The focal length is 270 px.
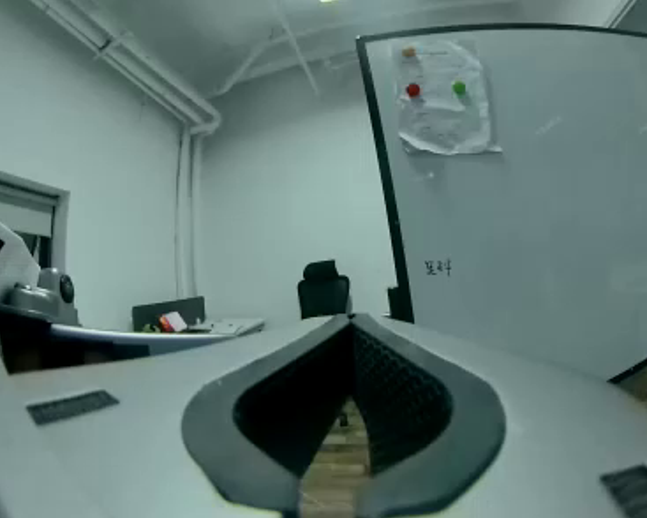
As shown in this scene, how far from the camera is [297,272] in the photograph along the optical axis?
2.523 metres

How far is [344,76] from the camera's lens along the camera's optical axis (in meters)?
2.378

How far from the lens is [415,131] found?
0.463 m

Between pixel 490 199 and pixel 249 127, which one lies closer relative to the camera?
pixel 490 199

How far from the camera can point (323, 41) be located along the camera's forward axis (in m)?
2.153

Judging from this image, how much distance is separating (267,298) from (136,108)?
2159 millimetres

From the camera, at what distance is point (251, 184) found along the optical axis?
2.627 metres

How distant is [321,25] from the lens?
6.615ft

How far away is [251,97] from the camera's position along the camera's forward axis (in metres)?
2.639

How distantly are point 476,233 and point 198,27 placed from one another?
299.6cm

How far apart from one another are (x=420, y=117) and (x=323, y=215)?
200.5cm

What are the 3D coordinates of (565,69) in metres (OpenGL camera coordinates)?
(0.583, 0.422, -0.377)

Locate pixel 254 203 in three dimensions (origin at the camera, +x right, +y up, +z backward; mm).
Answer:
(-697, 537, -2615)

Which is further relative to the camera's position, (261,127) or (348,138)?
(261,127)

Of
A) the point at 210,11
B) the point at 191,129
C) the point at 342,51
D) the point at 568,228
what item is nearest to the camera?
the point at 568,228

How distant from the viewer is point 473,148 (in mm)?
440

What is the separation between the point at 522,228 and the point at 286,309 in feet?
7.563

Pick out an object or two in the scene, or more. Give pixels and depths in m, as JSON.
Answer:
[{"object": "upright whiteboard", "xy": [565, 205], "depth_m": 0.406}]
